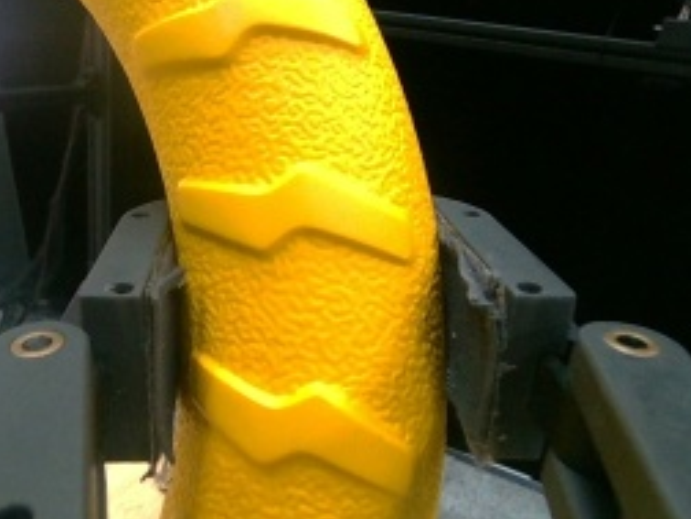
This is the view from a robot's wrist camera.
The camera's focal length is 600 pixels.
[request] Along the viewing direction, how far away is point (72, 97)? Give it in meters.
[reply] 1.265
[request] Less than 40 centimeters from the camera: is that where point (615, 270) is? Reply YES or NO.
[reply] NO
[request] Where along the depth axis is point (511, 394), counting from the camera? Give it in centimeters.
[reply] 8.6
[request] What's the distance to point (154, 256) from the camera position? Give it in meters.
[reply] 0.086
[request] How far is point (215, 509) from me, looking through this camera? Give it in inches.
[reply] 3.4
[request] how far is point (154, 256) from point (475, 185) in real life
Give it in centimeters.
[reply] 99.5
